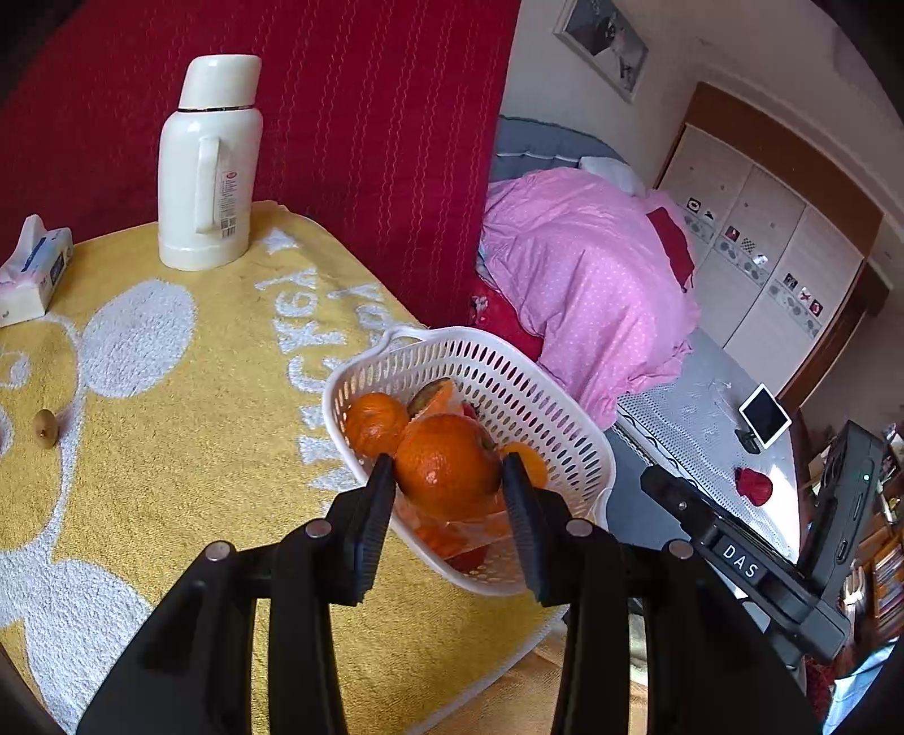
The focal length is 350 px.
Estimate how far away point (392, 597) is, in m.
0.171
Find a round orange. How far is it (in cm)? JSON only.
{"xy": [447, 460], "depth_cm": 10.8}
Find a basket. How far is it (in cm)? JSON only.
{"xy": [519, 404], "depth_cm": 27.1}
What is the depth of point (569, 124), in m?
1.486
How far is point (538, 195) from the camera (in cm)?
123.5
